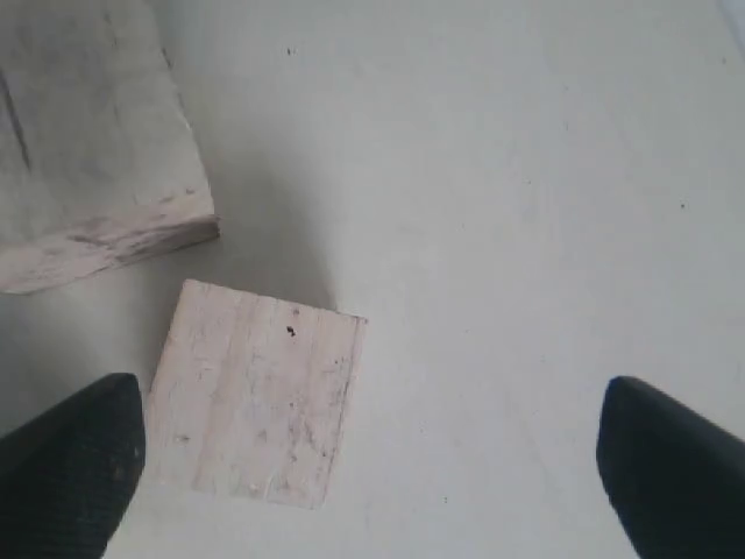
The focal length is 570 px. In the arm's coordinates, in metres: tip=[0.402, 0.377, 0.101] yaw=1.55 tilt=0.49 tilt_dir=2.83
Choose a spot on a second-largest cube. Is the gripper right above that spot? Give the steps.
Second-largest cube: pixel (256, 407)
Spot straight below the gripper: (340, 385)
Error right in the picture ≈ -0.023 m
Error up in the picture ≈ -0.005 m
Picture right, in the arm's axes = (cos(yaw), sin(yaw)) = (cos(1.55), sin(1.55)) = (0.021, 1.000)
Picture up, in the arm's axes = (-sin(yaw), cos(yaw)) = (-1.000, 0.021)
Move = error right × picture right + error up × picture up = -0.023 × (0.021, 1.000) + (-0.005) × (-1.000, 0.021) = (0.005, -0.023) m
New position = tip + move = (0.402, 0.377) + (0.005, -0.023) = (0.407, 0.354) m
Length of the move = √(0.005² + (-0.023)²) = 0.024 m
Lined up (within 0.02 m)? 0.024 ≥ 0.02, so no
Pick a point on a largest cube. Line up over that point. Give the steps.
Largest cube: pixel (87, 140)
Spot straight below the gripper: (340, 385)
Error right in the picture ≈ -0.071 m
Error up in the picture ≈ 0.068 m
Picture right, in the arm's axes = (cos(yaw), sin(yaw)) = (cos(1.55), sin(1.55)) = (0.021, 1.000)
Picture up, in the arm's axes = (-sin(yaw), cos(yaw)) = (-1.000, 0.021)
Move = error right × picture right + error up × picture up = -0.071 × (0.021, 1.000) + 0.068 × (-1.000, 0.021) = (-0.069, -0.070) m
New position = tip + move = (0.402, 0.377) + (-0.069, -0.070) = (0.333, 0.307) m
Length of the move = √((-0.069)² + (-0.070)²) = 0.098 m
Already lined up (within 0.02 m)? 0.098 ≥ 0.02, so no
